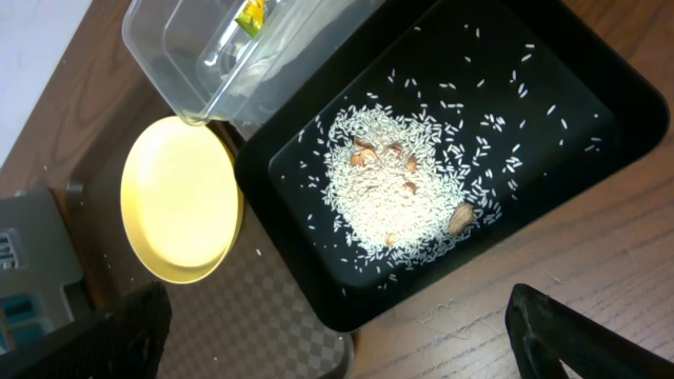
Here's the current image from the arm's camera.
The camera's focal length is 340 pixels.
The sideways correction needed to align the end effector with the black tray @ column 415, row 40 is 6.6cm to the right.
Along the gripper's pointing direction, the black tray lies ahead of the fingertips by 23.8cm.
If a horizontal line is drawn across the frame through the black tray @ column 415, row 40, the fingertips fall below it.
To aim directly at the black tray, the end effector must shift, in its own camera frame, up.
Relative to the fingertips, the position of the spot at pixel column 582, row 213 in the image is higher.
